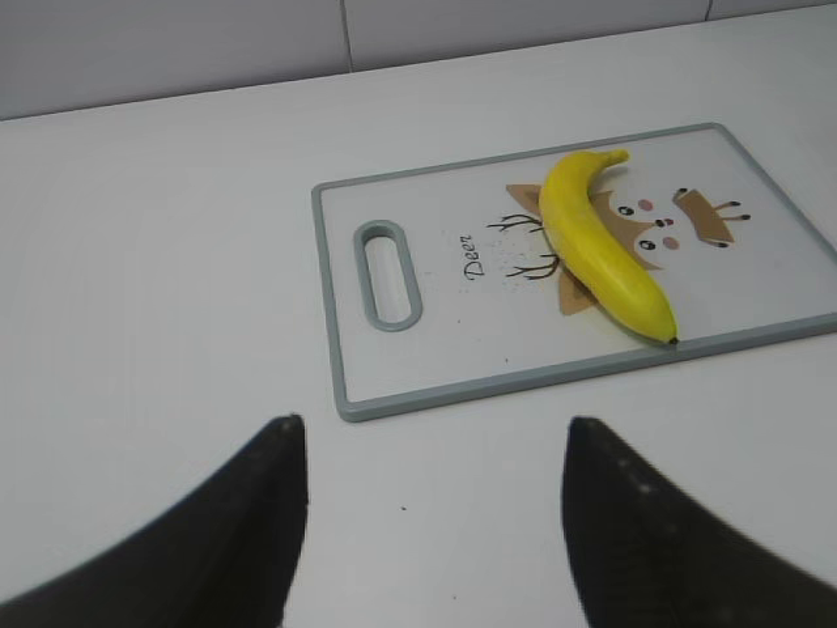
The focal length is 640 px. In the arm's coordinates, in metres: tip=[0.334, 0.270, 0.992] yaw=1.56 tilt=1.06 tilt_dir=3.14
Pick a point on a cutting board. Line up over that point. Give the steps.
Cutting board: pixel (392, 380)
Spot straight below the gripper: below the image
Offset right in the image ≈ -0.022 m
Offset up in the image ≈ 0.170 m
Image right, in the arm's axes = (cos(yaw), sin(yaw)) = (cos(1.56), sin(1.56)) = (0.011, 1.000)
Image up, in the arm's axes = (-sin(yaw), cos(yaw)) = (-1.000, 0.011)
Move = offset right × image right + offset up × image up = -0.022 × (0.011, 1.000) + 0.170 × (-1.000, 0.011) = (-0.170, -0.020) m
Target = tip + move = (0.334, 0.270) + (-0.170, -0.020) = (0.164, 0.250) m
Length of the move = √((-0.170)² + (-0.020)²) = 0.171 m
Lined up before the move (within 0.02 m)? 0.171 ≥ 0.02, so no
